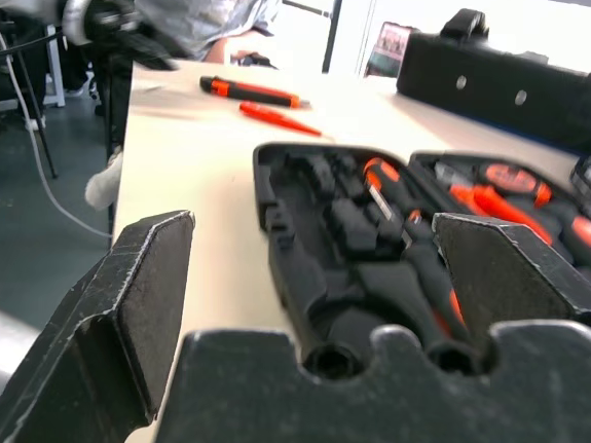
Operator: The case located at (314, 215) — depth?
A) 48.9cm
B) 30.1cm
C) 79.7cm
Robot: B
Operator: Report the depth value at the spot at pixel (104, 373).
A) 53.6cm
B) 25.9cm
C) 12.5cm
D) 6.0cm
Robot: D
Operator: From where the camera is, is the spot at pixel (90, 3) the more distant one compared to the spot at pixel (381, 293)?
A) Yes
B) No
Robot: A
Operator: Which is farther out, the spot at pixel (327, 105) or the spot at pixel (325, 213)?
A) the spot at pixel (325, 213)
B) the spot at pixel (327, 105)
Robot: B
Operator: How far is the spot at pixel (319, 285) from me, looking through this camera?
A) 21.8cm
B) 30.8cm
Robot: A
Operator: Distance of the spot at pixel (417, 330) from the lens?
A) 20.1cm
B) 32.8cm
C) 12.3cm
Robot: A
